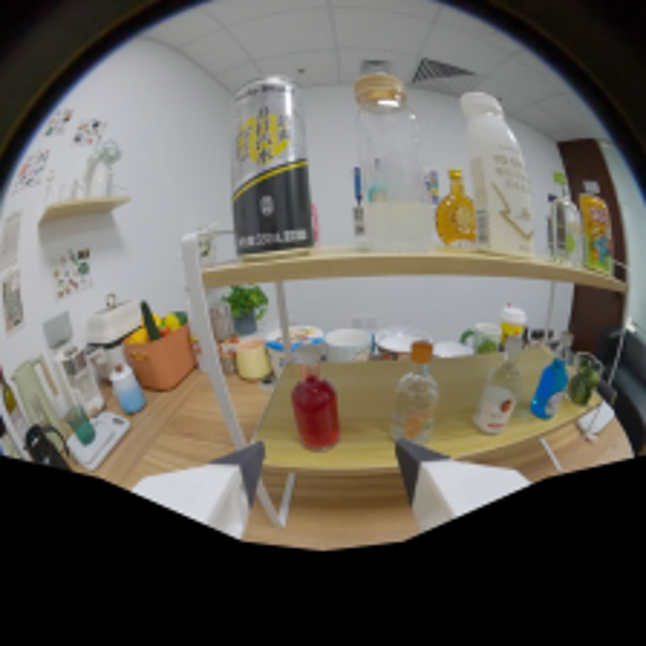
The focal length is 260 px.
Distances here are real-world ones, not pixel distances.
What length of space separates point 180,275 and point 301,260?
4.218 ft

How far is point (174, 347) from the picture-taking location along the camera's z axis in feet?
1.924

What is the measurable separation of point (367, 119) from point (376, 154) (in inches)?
1.22

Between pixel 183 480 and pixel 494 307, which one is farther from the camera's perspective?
pixel 494 307

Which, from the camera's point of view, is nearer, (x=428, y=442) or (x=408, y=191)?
(x=408, y=191)

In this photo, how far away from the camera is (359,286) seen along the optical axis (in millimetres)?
1962

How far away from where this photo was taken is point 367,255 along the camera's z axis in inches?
5.30

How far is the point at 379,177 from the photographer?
0.436ft

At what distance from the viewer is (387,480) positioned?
32.3 cm

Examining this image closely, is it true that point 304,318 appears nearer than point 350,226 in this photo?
No

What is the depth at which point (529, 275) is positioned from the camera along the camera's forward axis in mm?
122

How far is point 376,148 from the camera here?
0.127 meters

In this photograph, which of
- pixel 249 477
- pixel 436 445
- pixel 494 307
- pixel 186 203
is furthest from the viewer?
pixel 494 307

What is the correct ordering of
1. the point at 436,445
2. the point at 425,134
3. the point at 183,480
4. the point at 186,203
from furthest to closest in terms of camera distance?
1. the point at 425,134
2. the point at 186,203
3. the point at 436,445
4. the point at 183,480

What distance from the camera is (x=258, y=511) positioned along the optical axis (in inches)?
10.90

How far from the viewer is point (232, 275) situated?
5.50 inches

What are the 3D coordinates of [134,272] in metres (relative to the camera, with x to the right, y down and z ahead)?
(-0.794, -0.220, 0.819)

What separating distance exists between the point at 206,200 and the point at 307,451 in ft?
5.338

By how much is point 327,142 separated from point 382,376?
195.9 centimetres

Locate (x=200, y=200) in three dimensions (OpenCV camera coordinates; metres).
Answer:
(-0.753, -0.764, 1.277)

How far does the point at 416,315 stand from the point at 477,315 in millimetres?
595

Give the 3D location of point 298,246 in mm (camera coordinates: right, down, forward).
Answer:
(-15, -49, 152)

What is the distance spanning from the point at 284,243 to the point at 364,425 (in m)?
0.190
